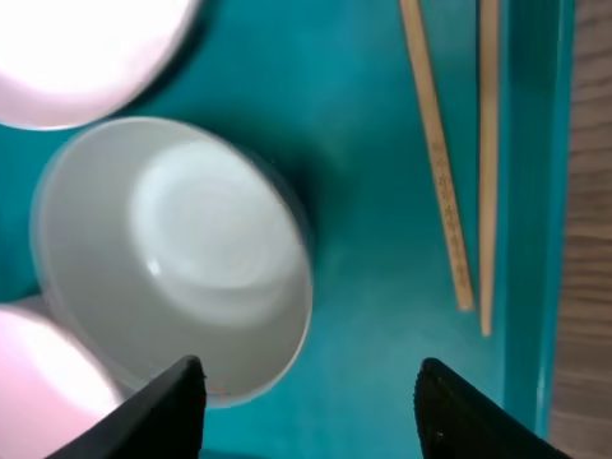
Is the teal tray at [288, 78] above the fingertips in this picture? yes
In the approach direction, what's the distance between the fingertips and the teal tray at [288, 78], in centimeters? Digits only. 11
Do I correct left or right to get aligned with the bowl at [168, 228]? left
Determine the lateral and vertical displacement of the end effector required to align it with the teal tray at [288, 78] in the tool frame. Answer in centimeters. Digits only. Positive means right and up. (-1, 6)
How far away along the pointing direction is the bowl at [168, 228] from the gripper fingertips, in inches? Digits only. 5
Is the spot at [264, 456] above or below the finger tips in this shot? below
